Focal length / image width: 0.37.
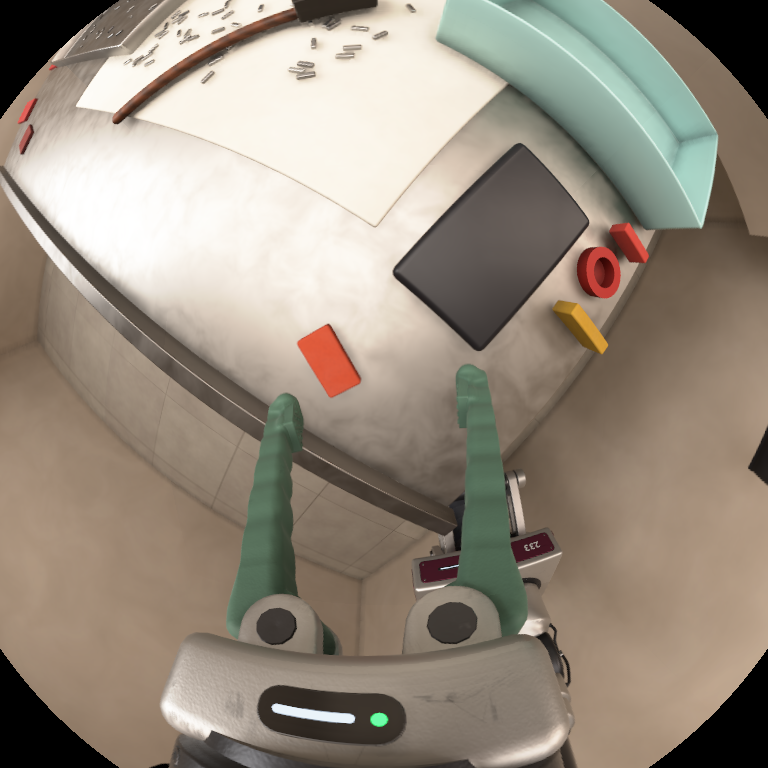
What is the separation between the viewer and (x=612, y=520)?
71.6 cm

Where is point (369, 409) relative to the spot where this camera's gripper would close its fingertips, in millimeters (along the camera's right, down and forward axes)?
(-17, 29, 229)

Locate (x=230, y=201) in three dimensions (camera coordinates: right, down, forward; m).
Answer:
(-0.213, -0.253, 0.291)

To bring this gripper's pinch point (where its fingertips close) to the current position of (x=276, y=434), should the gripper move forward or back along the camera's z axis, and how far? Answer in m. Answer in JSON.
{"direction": "back", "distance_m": 0.044}

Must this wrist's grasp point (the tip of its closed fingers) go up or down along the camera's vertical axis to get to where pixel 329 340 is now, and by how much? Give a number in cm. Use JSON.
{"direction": "up", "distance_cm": 6.3}

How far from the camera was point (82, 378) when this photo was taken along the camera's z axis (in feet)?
4.080

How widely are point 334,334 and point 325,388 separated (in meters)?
0.074

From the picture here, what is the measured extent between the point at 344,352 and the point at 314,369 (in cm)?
4.6

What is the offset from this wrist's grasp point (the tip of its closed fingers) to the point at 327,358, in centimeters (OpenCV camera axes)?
(-6.9, -4.1, 18.3)

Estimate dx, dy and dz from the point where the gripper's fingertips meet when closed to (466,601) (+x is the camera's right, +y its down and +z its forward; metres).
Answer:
(0.020, 0.034, -0.132)

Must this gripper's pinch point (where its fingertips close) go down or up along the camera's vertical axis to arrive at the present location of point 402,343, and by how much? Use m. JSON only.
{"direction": "up", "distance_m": 0.061}

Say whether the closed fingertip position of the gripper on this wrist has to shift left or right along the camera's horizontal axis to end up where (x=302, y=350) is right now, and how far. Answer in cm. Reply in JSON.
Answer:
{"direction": "left", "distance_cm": 10.1}

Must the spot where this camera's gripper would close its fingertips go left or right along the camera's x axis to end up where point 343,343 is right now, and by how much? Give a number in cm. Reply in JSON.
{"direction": "left", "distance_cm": 5.0}

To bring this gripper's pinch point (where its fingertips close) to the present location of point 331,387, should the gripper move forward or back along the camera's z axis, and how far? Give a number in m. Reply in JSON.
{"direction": "forward", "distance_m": 0.197}

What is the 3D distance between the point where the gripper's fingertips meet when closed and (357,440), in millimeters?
262

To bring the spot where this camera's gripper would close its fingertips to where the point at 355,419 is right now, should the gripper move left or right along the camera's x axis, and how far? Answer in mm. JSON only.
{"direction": "left", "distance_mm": 38}

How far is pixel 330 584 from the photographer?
1.700m

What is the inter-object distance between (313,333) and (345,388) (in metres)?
0.084

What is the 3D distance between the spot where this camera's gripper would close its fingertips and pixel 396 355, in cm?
20.8

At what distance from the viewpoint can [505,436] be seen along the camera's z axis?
1.393ft
